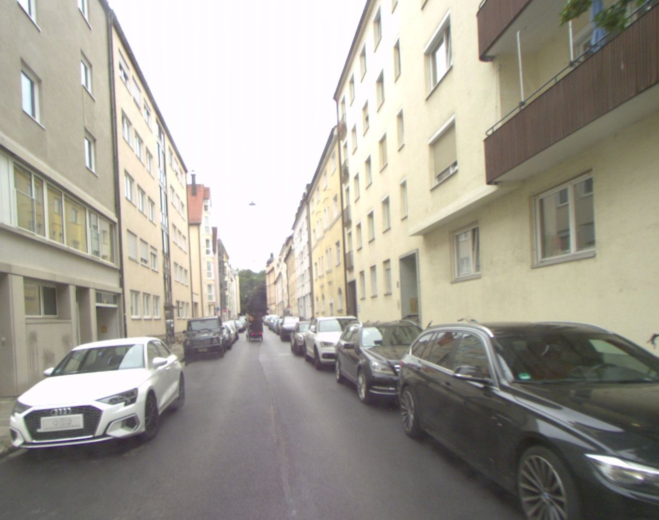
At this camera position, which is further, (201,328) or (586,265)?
(201,328)

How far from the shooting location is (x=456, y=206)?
13.1m

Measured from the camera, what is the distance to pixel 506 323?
11492 millimetres

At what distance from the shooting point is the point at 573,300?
928cm

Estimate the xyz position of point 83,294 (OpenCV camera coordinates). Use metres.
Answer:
(-8.24, 1.09, 14.04)

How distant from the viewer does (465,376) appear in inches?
184

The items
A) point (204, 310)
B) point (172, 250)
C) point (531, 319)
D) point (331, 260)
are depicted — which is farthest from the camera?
point (204, 310)

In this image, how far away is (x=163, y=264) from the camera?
26760mm

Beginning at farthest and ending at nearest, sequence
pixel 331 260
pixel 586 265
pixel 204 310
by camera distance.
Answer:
pixel 204 310, pixel 331 260, pixel 586 265

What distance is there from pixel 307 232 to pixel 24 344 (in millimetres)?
41357

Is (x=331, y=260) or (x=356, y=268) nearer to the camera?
(x=356, y=268)

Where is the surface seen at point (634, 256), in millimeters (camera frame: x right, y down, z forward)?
(4702, 18, 8001)

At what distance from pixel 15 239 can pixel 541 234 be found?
38.7 feet

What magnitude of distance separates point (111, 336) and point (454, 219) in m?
13.5

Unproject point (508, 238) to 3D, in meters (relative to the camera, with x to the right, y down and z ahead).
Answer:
(4.06, -0.42, 11.50)

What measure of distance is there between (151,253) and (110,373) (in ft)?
57.5

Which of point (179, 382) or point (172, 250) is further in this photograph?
point (172, 250)

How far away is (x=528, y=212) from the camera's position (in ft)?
35.5

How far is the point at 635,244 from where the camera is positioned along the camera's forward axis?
7956 millimetres

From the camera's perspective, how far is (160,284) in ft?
83.7

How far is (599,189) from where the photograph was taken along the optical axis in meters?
8.72

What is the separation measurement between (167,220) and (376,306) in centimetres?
1559

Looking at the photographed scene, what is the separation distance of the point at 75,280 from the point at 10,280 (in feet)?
13.0
